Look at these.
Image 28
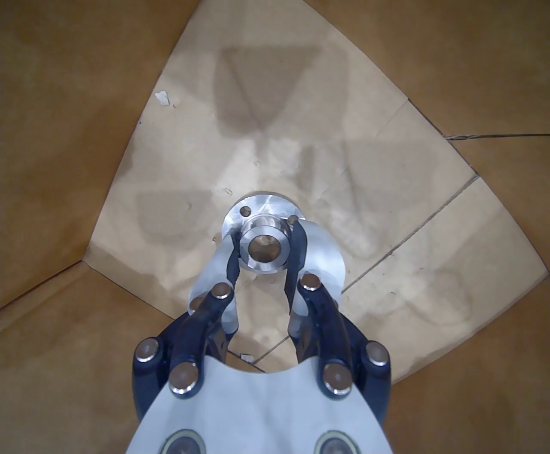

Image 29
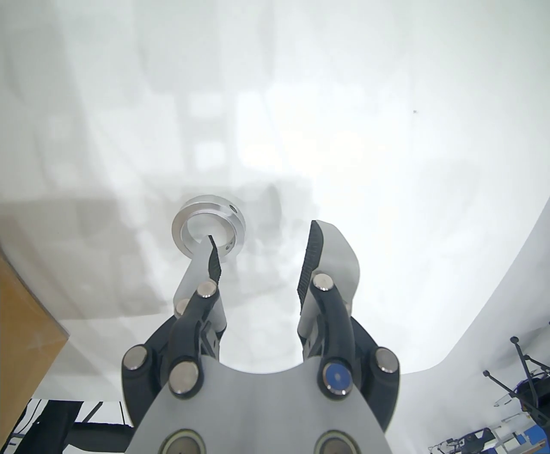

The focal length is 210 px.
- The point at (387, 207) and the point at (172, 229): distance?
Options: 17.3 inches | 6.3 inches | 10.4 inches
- 6.3 inches
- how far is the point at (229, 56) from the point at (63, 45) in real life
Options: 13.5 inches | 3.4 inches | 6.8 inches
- 3.4 inches
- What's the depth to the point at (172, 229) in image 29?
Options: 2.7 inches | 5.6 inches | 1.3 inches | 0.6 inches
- 5.6 inches
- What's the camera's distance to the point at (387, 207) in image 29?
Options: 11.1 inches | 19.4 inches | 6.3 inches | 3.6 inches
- 6.3 inches
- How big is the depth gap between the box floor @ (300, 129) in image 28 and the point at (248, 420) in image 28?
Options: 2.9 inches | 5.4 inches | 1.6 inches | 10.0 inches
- 2.9 inches
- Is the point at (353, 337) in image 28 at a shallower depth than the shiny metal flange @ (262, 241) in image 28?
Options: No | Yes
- Yes
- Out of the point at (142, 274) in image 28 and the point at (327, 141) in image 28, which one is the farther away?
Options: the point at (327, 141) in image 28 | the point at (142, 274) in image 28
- the point at (142, 274) in image 28
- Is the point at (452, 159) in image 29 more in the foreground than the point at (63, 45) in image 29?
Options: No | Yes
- No
